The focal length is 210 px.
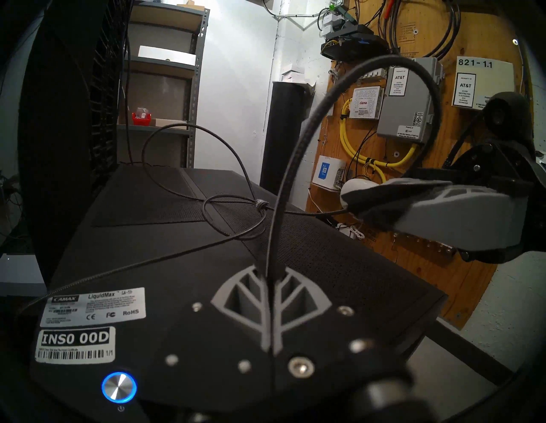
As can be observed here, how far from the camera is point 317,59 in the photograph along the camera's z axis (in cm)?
147.7

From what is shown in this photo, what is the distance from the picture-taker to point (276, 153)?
165.8cm

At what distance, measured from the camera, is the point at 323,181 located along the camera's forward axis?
1.357 m

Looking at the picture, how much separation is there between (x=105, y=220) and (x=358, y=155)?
49.09 inches

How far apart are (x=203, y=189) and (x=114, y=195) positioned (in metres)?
0.159

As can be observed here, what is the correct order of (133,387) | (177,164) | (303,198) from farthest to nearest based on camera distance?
(303,198) → (177,164) → (133,387)

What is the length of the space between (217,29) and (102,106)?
4.863ft

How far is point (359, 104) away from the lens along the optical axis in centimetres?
110.9

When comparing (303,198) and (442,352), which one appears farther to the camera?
(303,198)

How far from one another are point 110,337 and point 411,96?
3.663 ft

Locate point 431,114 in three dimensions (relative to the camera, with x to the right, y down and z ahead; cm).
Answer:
(66.1, -39.5, 75.0)

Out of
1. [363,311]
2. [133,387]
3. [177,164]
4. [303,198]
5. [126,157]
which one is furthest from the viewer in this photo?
[303,198]

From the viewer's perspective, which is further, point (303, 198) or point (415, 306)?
point (303, 198)

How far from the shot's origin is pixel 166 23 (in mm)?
1112

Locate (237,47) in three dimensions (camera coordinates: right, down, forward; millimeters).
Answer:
(-260, -1266, 1462)

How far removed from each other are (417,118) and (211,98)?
4.507ft

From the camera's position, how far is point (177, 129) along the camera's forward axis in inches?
47.21

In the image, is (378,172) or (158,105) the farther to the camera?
(158,105)

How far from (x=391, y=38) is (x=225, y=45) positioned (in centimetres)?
115.5

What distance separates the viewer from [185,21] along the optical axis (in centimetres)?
108.6

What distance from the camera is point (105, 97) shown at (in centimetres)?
38.8

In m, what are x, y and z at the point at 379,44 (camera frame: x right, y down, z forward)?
(0.536, -0.818, 0.870)

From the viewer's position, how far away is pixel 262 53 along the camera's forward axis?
5.158 ft
